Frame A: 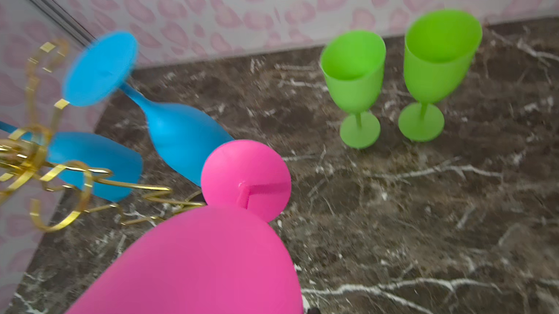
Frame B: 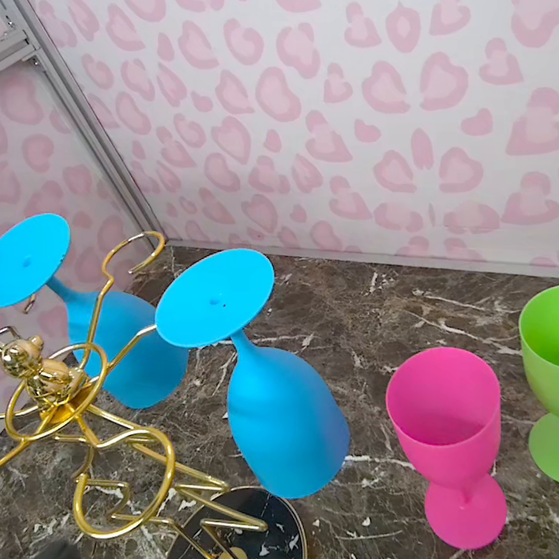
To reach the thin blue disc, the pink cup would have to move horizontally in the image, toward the left.
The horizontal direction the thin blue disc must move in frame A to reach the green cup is right.
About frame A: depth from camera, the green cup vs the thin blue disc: farther
